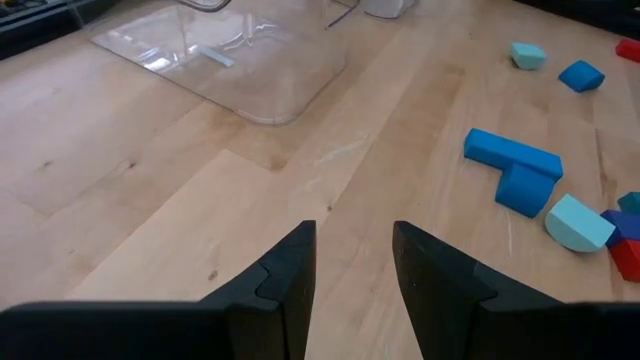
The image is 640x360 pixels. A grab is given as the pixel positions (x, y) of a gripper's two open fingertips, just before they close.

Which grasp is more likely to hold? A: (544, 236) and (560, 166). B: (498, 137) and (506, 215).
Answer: B

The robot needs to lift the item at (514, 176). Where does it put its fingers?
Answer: [[457, 143], [562, 181]]

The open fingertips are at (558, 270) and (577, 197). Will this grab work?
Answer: Yes

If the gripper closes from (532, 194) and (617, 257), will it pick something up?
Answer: No

